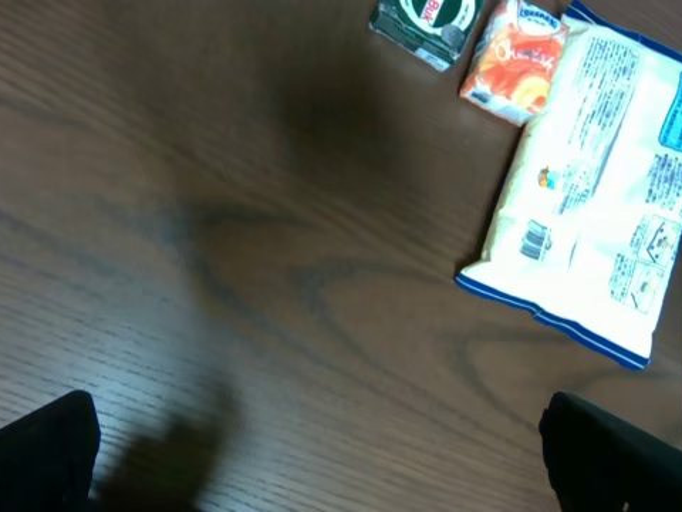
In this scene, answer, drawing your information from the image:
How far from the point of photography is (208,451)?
27.0cm

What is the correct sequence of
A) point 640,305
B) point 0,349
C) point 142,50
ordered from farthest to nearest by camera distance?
point 640,305 > point 142,50 > point 0,349

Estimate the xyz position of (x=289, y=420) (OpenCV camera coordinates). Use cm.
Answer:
(-3.3, 10.2, 28.5)

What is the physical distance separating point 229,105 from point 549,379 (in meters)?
0.289

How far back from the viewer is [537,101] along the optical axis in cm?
31.1

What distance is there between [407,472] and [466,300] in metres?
0.121

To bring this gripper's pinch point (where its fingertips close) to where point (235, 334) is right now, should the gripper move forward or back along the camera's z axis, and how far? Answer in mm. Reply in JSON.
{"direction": "forward", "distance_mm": 184}

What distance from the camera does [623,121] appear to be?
31.4 cm

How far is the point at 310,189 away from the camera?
297 mm

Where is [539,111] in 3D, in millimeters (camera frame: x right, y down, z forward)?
(132, -96, 315)

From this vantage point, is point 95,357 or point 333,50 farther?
point 333,50

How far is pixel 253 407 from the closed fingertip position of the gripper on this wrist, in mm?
199

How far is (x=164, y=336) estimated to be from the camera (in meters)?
0.267

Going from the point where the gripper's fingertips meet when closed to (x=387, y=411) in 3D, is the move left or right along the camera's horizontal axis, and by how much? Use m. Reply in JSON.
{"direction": "right", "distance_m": 0.036}

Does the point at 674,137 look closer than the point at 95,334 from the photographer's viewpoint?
No

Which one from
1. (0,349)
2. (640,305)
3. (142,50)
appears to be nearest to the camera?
(0,349)

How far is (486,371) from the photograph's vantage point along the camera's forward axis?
1.063 ft

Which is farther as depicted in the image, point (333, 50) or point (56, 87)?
point (333, 50)

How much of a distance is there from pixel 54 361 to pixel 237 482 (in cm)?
12.8

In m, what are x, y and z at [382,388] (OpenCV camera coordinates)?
(0.027, 0.087, 0.303)

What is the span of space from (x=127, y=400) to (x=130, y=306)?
0.054 meters

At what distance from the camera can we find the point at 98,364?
256mm

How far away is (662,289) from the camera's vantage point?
306 mm

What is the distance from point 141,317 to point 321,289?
110 millimetres

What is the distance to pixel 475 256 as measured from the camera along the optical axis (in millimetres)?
327

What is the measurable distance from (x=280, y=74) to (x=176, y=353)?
18.6 centimetres

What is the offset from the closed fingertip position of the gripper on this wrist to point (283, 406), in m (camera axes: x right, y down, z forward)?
(-0.030, 0.059, 0.189)
